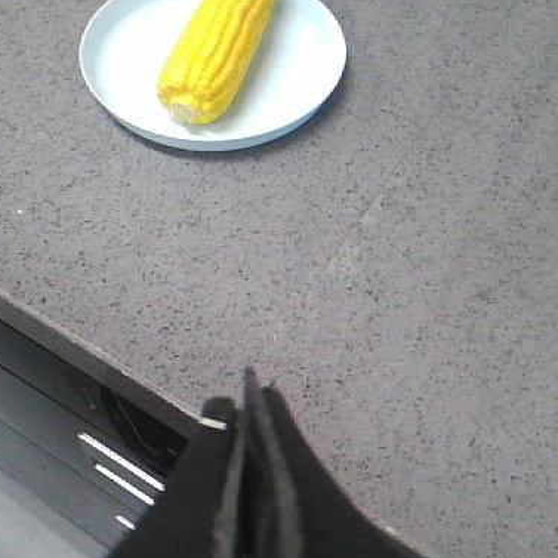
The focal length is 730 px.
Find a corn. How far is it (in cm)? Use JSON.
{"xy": [221, 27], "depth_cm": 47.3}
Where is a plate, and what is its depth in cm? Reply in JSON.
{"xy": [301, 62], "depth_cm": 51.8}
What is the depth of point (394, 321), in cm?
40.0
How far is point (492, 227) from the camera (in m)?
0.44
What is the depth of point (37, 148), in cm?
47.6
